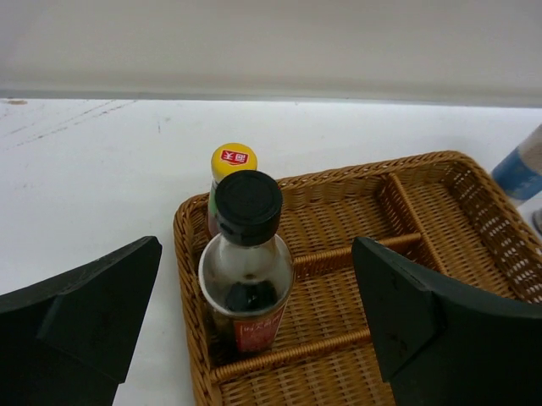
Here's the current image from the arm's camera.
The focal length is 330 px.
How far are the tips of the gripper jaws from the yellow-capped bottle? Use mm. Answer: 103 mm
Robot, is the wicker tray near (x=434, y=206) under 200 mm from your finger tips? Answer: no
